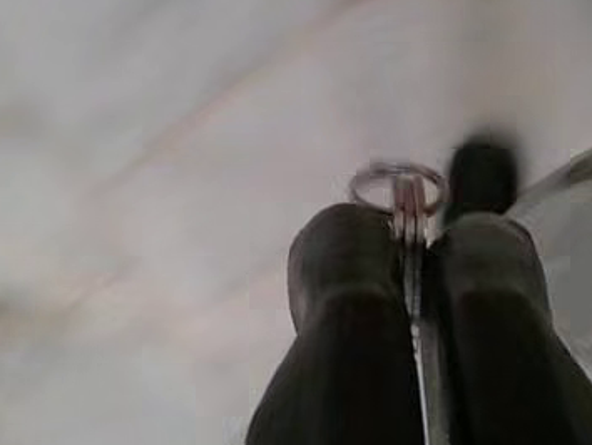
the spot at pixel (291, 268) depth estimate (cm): 9.2
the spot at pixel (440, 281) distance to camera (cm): 8.3
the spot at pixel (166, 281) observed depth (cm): 68.7
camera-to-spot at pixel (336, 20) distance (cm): 59.8
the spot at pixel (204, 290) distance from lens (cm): 68.2
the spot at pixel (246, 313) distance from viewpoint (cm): 68.0
